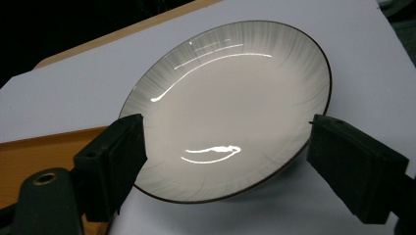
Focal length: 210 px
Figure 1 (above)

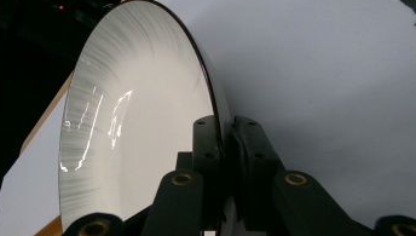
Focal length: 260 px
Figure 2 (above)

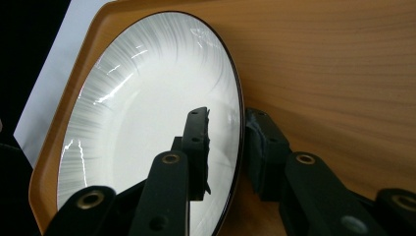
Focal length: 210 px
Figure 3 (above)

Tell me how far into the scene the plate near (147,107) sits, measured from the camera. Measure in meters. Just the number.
0.172

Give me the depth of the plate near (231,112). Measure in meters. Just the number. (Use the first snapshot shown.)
0.189

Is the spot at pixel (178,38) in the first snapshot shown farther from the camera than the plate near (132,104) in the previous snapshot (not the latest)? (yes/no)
Yes

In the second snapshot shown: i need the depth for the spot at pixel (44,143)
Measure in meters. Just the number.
0.441

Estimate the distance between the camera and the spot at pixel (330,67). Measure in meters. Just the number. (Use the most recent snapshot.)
0.104

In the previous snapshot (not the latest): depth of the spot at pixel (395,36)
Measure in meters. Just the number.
0.106

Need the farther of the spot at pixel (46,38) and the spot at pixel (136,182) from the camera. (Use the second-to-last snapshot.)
spot at pixel (46,38)

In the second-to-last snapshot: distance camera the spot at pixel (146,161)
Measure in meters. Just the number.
0.168

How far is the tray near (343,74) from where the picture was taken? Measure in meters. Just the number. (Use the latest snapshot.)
0.100

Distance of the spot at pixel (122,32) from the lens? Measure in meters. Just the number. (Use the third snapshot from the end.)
0.489

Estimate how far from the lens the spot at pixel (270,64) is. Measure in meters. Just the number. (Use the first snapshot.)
0.191

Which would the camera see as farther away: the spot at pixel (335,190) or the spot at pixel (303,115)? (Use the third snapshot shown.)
spot at pixel (303,115)

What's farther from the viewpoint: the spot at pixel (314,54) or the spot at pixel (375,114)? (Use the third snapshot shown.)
spot at pixel (314,54)

